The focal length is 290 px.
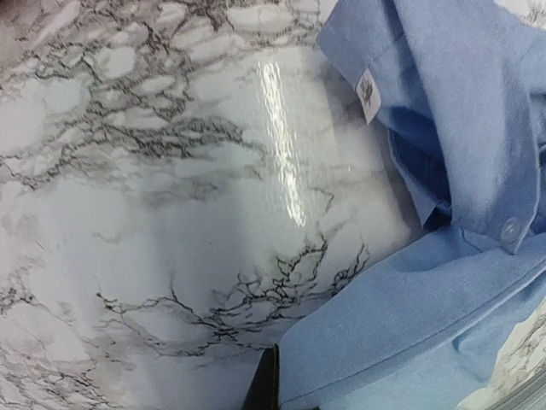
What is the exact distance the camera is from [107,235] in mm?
151

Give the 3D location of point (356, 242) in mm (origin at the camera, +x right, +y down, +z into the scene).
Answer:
(46, 19, 166)

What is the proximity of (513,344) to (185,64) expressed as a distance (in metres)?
0.36

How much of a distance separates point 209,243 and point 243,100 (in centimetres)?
8.2

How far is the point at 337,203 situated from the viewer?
163 millimetres

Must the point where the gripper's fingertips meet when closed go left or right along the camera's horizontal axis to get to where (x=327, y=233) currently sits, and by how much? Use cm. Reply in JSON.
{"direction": "right", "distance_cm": 2.7}

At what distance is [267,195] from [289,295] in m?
0.06

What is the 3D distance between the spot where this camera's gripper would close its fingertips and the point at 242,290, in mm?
73

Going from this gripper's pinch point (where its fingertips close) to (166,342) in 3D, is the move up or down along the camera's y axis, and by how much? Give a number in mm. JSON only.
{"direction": "down", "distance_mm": 30}

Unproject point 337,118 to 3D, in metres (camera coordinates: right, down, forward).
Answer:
(0.034, -0.053, 0.158)

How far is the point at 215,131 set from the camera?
0.15 metres

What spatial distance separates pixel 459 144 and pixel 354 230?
0.269 ft

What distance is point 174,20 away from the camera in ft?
0.47

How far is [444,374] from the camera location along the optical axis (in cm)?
17.7

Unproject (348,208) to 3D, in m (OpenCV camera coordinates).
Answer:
(0.041, -0.001, 0.164)

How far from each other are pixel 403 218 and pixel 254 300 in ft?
0.34

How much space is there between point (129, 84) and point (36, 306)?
0.17 m

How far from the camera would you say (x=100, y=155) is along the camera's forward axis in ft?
0.48

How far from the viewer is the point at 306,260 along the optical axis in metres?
0.16

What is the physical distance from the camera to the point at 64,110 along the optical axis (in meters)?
0.14

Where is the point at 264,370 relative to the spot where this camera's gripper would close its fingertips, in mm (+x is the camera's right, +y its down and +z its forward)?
(-5, -6, -17)

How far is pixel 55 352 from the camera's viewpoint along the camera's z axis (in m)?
0.15
